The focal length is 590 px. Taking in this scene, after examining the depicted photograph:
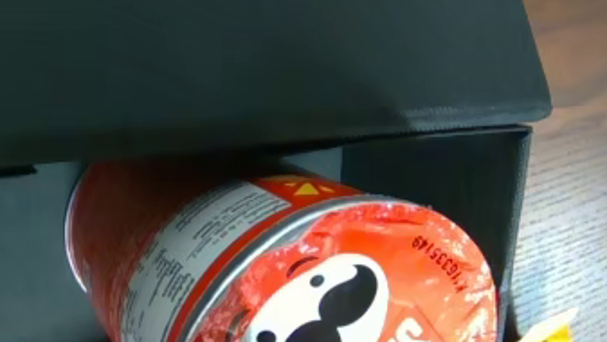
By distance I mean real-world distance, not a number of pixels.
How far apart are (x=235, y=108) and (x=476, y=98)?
59 mm

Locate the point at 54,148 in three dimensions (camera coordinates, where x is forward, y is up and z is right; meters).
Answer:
(0.091, 0.004, -0.041)

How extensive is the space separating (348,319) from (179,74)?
57 mm

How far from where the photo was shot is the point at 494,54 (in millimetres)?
144

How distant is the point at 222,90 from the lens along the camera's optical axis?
108 mm

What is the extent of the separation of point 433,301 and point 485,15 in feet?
0.231

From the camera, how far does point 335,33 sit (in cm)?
12.3

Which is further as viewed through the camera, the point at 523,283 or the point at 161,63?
the point at 523,283

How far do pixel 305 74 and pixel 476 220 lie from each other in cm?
7.2

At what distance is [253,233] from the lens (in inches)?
3.65

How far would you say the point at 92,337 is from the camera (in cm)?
18.1

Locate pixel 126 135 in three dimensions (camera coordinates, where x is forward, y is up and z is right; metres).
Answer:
(0.097, 0.006, -0.030)

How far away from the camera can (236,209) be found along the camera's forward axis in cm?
10.1

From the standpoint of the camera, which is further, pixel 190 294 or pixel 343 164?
pixel 343 164

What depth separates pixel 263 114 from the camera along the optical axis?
0.364ft

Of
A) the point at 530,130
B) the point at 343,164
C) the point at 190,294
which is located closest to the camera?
the point at 190,294

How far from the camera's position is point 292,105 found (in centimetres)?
11.4

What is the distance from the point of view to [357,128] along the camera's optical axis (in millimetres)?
120

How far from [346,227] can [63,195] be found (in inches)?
4.14

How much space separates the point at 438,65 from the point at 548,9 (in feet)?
0.508

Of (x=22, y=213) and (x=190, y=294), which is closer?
(x=190, y=294)

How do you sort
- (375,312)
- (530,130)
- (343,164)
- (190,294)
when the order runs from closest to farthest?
(190,294)
(375,312)
(530,130)
(343,164)

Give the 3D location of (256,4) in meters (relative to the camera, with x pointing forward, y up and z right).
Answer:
(0.115, 0.032, -0.009)
